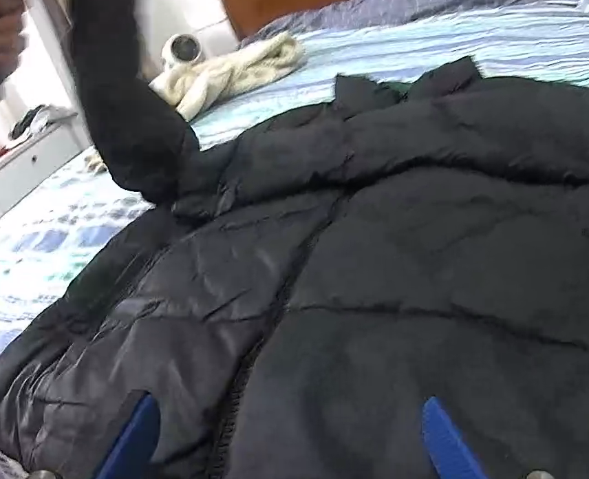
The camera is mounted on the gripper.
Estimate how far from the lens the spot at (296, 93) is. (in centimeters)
approximately 81.4 centimeters
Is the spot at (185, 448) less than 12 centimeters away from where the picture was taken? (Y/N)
N
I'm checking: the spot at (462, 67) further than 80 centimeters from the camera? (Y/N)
N
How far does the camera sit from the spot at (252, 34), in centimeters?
approximately 193.4 centimeters
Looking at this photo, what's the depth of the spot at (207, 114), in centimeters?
approximately 90.2 centimeters
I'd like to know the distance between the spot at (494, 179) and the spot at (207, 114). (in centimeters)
approximately 73.6 centimeters
